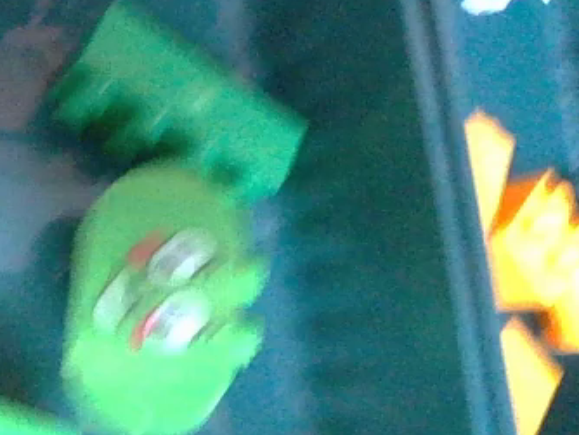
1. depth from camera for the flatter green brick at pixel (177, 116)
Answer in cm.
Around 17.6 cm.
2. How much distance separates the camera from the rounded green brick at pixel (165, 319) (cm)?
The camera is 16.3 cm from the rounded green brick at pixel (165, 319).
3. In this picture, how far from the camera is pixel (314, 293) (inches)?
I'd estimate 8.4 in.
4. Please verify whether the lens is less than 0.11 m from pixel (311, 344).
no
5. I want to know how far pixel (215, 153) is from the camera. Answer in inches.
It's roughly 7.2 in from the lens.
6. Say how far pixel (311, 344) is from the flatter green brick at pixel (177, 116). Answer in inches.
~3.3 in
